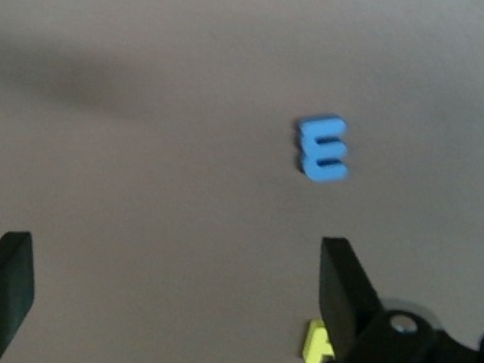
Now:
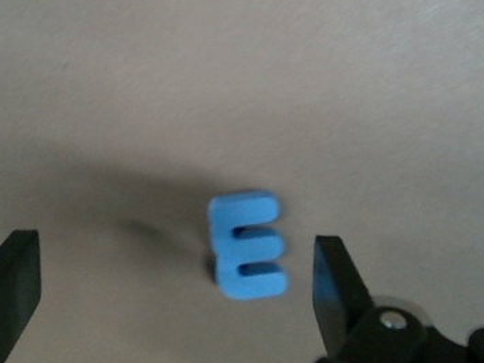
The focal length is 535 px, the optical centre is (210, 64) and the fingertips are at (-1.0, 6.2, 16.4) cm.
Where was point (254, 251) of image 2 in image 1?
[328, 151]
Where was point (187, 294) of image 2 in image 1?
[283, 178]
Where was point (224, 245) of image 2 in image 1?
[309, 148]
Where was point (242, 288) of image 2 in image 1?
[320, 174]
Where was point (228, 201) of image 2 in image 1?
[313, 121]
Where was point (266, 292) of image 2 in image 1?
[335, 176]
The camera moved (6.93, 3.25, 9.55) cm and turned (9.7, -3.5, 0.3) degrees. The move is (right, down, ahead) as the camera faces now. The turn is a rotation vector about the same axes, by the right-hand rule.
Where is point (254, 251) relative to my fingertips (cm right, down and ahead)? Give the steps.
In image 1: (328, 151)
Lens distortion: small
Corrected for the turn = (328, 151) rotated by (-9.7, 3.5, -0.3) degrees = (370, 249)
Parallax in x = 370 - 254 = 116 px
Pixels from centre = 370 - 210 = 160 px
Depth = (focal length · move right - pixels from centre · move ahead) / parallax = (535 · 6.93 - 160 · 9.55) / 116 = (3707.55 - 1528) / 116 = 2179.55 / 116 = 18.8 cm
Right of the camera = (x - centre x) · depth / focal length = (254 - 210) · 18.8 / 535 = 1.5 cm
Down from the camera = (y - centre y) · depth / focal length = (251 - 64) · 18.8 / 535 = 6.6 cm
Offset = (right, down, depth) - fingertips = (1.5, 6.6, 18.8) - (-1.0, 6.2, 16.4) = (2.5, 0.4, 2.4) cm
Between the fingers? no
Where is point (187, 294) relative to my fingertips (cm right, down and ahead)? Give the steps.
In image 1: (283, 178)
Lens distortion: small
Corrected for the turn = (283, 178) rotated by (-9.7, 3.5, -0.3) degrees = (322, 279)
Parallax in x = 322 - 187 = 135 px
Pixels from centre = 322 - 210 = 112 px
Depth = (focal length · move right - pixels from centre · move ahead) / parallax = (535 · 6.93 - 112 · 9.55) / 135 = (3707.55 - 1069.6) / 135 = 2637.95 / 135 = 19.5 cm
Right of the camera = (x - centre x) · depth / focal length = (187 - 210) · 19.5 / 535 = -0.8 cm
Down from the camera = (y - centre y) · depth / focal length = (294 - 64) · 19.5 / 535 = 8.4 cm
Offset = (right, down, depth) - fingertips = (-0.8, 8.4, 19.5) - (-1.0, 6.2, 16.4) = (0.2, 2.2, 3.1) cm
Between the fingers? no
